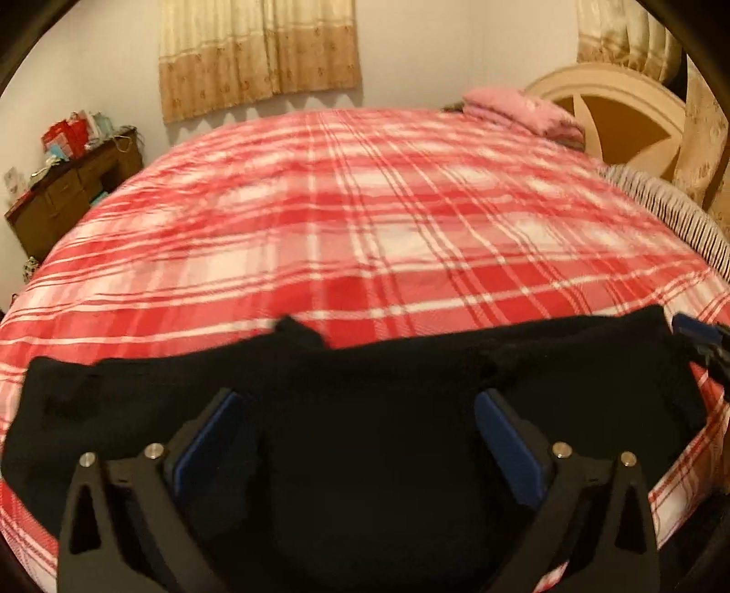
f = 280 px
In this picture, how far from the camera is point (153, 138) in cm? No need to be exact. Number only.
150
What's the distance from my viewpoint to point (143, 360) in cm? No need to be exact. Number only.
14
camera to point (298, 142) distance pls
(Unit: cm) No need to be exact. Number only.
55
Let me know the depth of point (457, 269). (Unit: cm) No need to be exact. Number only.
22
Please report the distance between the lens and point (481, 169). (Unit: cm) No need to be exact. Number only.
40
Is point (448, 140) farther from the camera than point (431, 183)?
Yes
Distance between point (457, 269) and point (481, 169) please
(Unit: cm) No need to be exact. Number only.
31
